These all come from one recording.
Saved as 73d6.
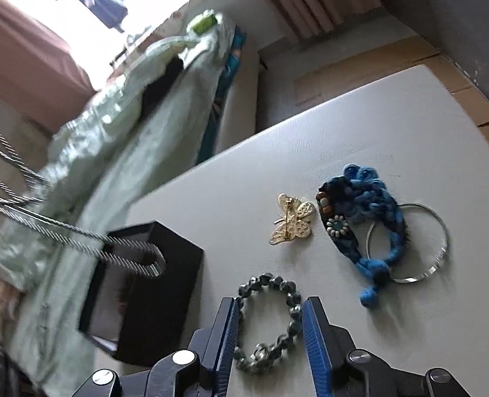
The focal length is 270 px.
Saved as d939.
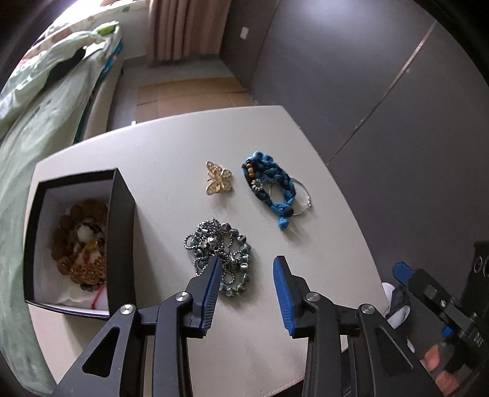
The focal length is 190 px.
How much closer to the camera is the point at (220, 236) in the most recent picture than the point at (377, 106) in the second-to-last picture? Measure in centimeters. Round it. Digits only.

3

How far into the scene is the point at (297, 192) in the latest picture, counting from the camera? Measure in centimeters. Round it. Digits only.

22

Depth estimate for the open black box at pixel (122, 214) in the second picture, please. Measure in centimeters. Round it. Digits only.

13

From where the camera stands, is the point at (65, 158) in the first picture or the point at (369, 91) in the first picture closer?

point at (369, 91) in the first picture

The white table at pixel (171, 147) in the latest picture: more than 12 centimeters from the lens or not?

yep

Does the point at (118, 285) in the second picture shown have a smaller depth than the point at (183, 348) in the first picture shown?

yep

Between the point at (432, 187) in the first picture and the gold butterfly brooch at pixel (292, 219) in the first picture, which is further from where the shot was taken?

gold butterfly brooch at pixel (292, 219) in the first picture

